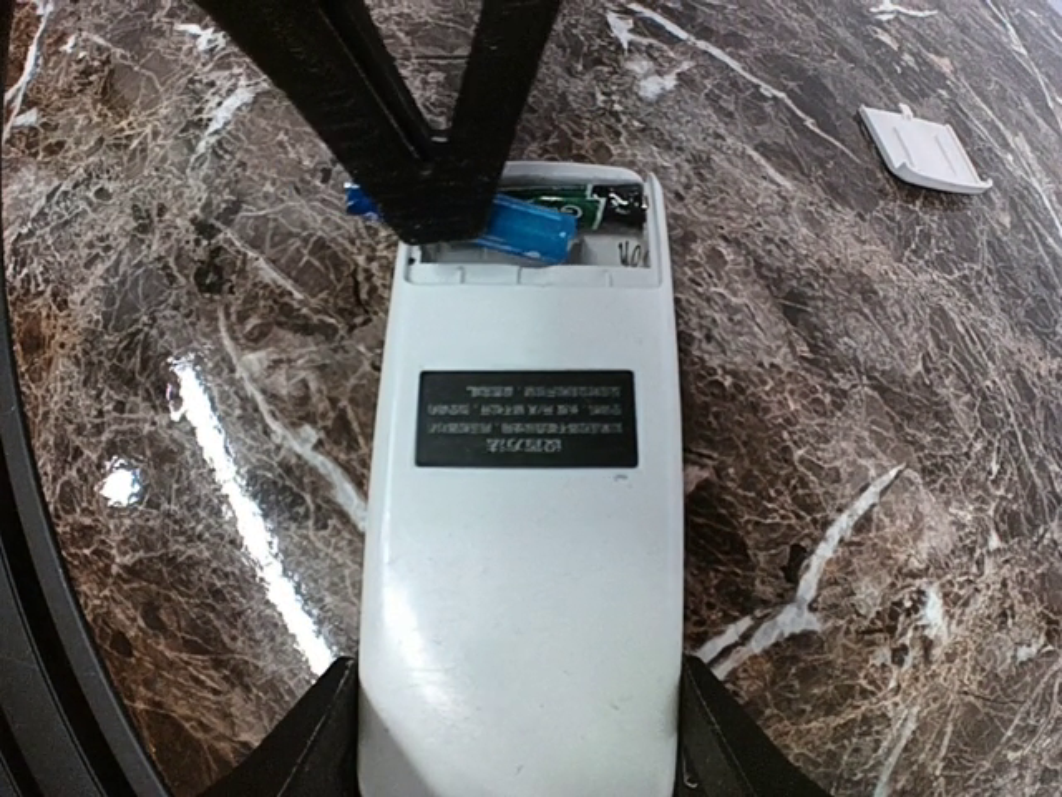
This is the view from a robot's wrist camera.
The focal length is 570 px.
Give your best guess for how wide the black label is. Give it in inches.
0.6 in or so.

Give the true size of the black label along its longest axis. Give it in inches.
close to 1.4 in

What distance separates the blue battery from the camera? Give it in inches.
Estimated at 4.0 in.

